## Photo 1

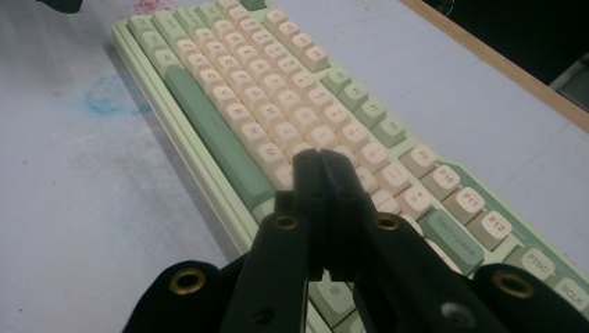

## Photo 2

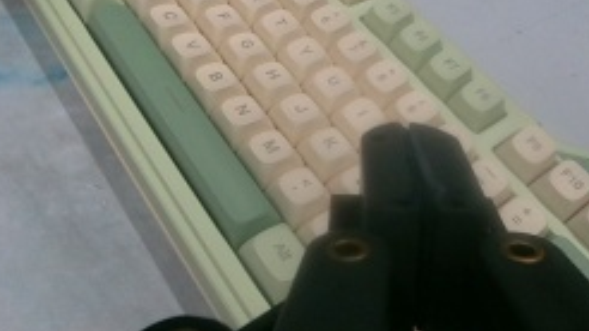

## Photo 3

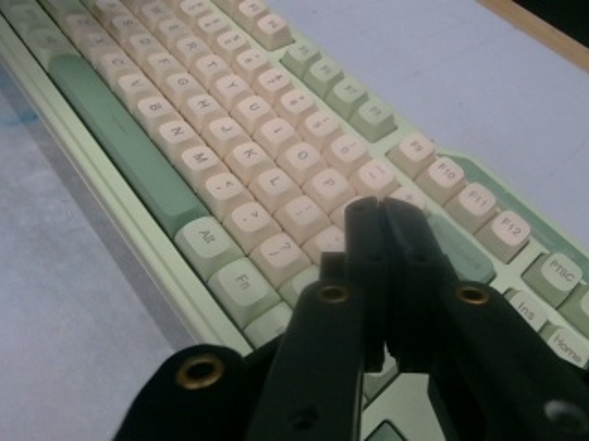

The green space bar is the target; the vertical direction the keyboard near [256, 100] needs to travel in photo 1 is down.
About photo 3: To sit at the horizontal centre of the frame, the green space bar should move right.
